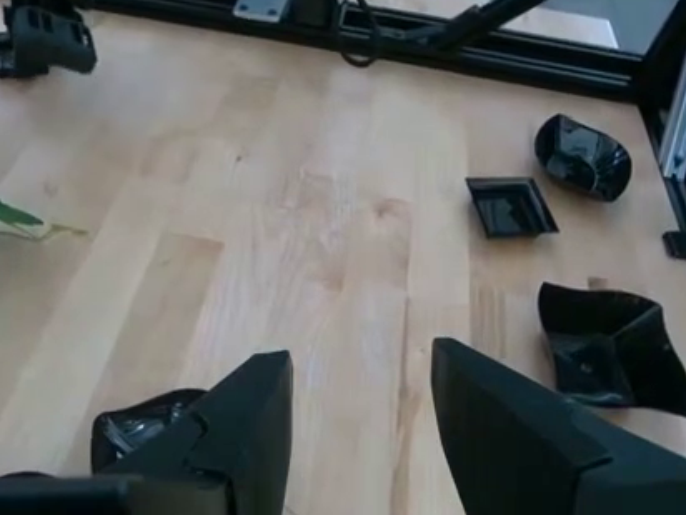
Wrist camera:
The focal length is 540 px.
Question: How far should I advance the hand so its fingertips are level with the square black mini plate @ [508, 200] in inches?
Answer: 13.3 inches

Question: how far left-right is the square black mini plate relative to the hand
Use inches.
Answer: 6.1 inches to the right

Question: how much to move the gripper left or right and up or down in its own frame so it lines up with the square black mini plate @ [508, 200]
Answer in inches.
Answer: 6.1 inches to the right and 1.9 inches down

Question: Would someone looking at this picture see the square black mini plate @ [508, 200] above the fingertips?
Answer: yes

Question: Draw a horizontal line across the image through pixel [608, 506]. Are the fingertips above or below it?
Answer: above

